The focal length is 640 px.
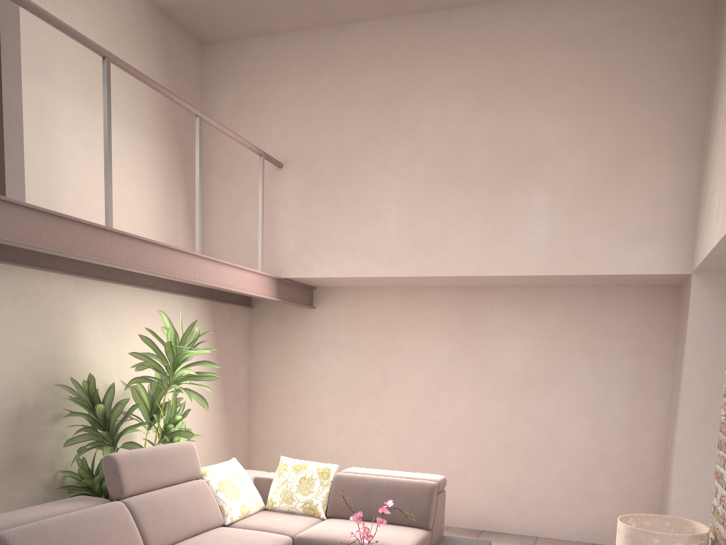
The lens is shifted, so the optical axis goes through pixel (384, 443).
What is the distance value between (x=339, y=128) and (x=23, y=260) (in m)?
2.75

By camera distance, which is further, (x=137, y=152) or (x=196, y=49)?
(x=196, y=49)

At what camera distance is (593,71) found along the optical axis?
15.4 feet

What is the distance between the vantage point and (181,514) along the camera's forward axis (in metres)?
3.97

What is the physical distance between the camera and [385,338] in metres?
6.14

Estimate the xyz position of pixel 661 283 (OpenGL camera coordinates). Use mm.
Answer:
(2226, 1295, -5176)

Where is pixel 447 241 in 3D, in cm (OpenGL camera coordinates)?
(50, 163, -518)

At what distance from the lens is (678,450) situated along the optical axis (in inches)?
186

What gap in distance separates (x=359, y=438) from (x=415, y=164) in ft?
8.28

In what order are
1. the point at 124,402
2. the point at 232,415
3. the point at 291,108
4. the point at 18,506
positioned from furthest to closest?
the point at 232,415, the point at 291,108, the point at 124,402, the point at 18,506

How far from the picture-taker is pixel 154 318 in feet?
17.1

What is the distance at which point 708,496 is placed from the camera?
468cm

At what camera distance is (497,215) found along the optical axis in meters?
5.03

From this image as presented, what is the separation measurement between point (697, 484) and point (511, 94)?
10.6 ft

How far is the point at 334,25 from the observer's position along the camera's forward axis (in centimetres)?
528

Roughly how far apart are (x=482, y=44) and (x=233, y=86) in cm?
220

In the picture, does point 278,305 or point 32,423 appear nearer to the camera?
point 32,423

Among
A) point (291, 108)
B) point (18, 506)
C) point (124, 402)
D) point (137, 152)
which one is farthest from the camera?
point (291, 108)

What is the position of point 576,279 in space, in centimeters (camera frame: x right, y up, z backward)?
(152, 131, -511)

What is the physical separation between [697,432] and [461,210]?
2474 millimetres

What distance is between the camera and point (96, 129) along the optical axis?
15.1 feet

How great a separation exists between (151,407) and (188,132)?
2.55 metres

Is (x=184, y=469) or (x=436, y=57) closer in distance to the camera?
(x=184, y=469)
